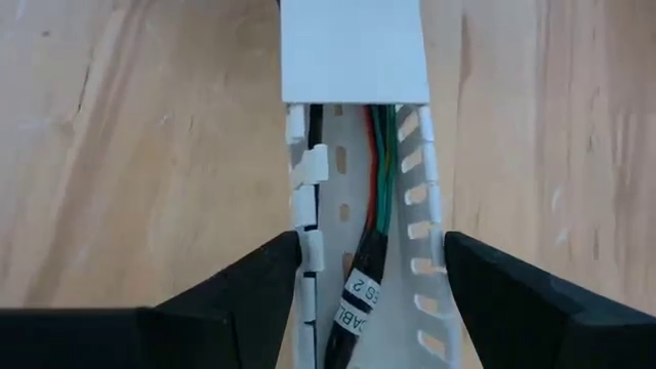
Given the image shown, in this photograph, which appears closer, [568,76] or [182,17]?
[182,17]

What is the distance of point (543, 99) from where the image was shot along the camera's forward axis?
199 mm

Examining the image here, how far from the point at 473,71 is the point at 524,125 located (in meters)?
0.044

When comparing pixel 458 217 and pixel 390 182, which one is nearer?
pixel 390 182

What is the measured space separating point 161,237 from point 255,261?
3.57 inches

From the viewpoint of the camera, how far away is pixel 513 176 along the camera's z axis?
18.6cm

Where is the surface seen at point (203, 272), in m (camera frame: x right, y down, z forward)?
(-0.057, 0.037, 0.149)

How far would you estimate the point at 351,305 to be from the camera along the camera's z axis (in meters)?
0.113

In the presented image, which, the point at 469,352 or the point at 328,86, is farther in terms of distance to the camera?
the point at 328,86

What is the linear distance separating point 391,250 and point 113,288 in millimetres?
119

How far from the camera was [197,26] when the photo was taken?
0.548 feet

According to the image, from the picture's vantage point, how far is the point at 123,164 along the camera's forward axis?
0.150 meters

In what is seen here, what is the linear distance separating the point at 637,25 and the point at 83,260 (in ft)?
1.154

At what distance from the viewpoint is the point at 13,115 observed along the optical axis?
0.145 m

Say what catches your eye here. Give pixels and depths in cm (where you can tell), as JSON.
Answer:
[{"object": "cables", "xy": [374, 165]}, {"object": "smooth white cover", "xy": [356, 49], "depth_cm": 10.7}]

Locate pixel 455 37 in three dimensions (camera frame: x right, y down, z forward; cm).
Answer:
(7.4, -8.9, 19.4)

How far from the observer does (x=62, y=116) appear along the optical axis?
0.148 metres

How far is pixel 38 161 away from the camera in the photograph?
144 mm
